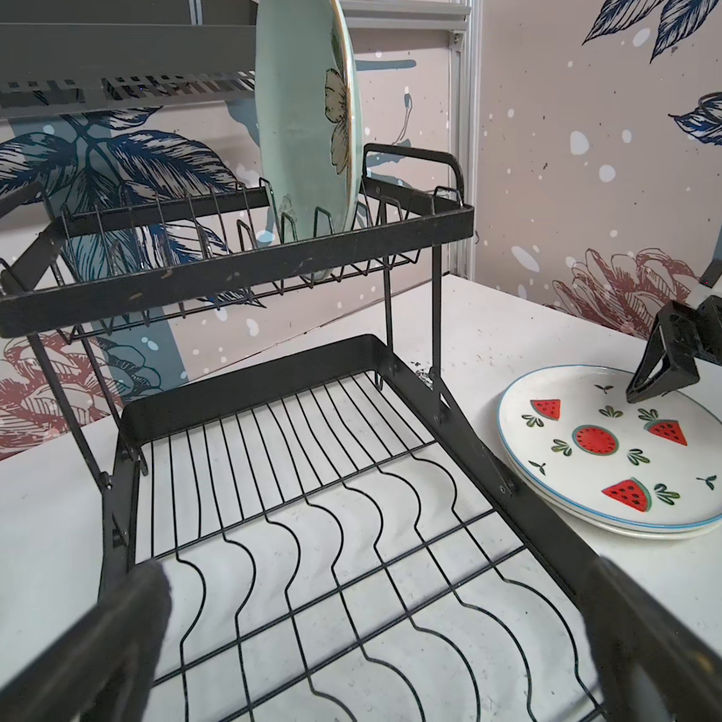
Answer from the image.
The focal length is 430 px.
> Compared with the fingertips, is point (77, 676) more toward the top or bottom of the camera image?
bottom
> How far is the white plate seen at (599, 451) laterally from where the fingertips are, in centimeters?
right 21.9 cm
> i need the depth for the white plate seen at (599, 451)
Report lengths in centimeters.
about 40.4 cm
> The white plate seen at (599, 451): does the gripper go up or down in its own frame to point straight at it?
down
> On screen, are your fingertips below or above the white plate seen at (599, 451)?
below
